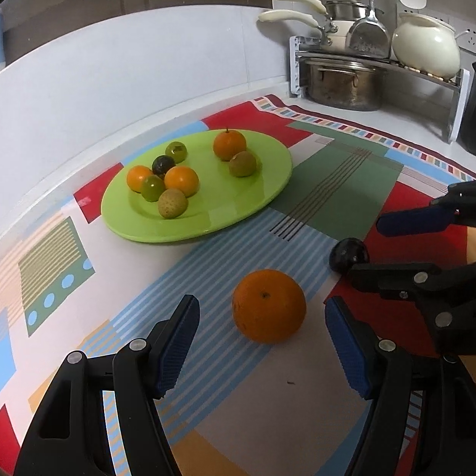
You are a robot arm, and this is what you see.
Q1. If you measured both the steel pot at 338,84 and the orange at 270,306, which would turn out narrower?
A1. the orange

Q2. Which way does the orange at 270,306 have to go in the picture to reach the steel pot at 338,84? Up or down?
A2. up

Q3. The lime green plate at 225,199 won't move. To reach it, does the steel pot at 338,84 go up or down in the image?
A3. down

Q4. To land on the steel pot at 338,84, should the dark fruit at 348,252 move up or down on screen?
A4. up

